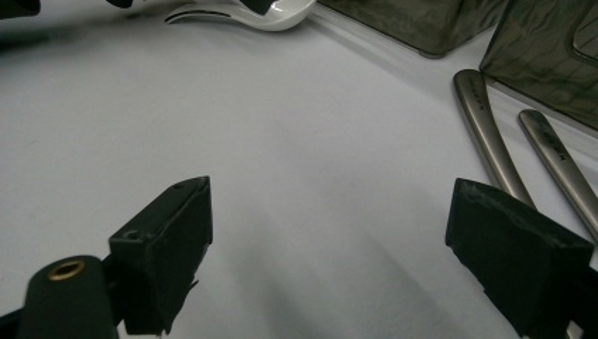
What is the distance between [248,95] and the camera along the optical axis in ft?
0.623

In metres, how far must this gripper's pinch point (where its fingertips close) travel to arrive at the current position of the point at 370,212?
0.033

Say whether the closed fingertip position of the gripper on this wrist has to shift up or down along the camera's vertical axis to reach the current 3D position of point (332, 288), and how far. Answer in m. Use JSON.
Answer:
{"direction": "down", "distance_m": 0.036}

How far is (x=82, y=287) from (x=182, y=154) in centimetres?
11.3

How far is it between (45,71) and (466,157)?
0.289 metres

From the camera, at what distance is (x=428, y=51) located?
199mm

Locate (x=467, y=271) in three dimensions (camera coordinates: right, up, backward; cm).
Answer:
(6.4, -3.8, -11.5)

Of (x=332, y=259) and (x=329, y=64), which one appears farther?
(x=329, y=64)

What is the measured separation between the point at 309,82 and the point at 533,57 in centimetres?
11.9

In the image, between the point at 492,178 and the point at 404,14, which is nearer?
the point at 492,178

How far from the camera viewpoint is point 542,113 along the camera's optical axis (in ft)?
0.533

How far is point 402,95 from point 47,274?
0.576ft

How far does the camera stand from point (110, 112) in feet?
0.625

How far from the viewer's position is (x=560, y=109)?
0.158m

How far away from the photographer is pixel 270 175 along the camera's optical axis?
0.150 meters

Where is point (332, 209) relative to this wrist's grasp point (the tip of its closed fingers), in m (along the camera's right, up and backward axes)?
(0.006, -0.009, -0.023)

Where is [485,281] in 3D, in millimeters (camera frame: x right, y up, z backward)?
(47, -28, -76)

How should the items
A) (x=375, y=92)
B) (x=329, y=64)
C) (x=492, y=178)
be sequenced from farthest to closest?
1. (x=329, y=64)
2. (x=375, y=92)
3. (x=492, y=178)

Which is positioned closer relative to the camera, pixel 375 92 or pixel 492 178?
pixel 492 178

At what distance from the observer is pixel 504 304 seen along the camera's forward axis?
0.232 feet

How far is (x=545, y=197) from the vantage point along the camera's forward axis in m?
0.133

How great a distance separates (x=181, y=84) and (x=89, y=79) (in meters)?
0.072

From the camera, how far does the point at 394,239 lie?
12.5 centimetres

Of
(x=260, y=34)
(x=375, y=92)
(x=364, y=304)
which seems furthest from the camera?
(x=260, y=34)

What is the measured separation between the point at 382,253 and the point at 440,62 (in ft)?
0.455

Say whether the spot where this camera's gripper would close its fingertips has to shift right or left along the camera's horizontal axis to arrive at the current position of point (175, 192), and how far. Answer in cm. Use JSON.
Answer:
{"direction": "left", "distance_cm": 4.2}

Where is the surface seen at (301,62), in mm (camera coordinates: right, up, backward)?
(2, 73, -208)
